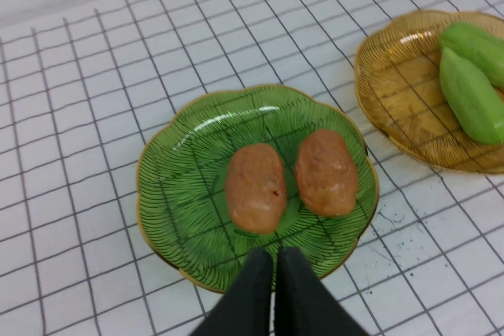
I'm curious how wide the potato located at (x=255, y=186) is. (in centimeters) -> 6.1 centimeters
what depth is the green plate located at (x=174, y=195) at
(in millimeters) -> 460 millimeters
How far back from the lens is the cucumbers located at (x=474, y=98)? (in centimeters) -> 47.0 centimeters
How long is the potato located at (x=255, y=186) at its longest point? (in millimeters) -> 90 millimeters
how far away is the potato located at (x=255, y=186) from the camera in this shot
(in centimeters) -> 39.9 centimeters
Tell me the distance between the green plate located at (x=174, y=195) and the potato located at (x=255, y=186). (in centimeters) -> 10.9 centimeters
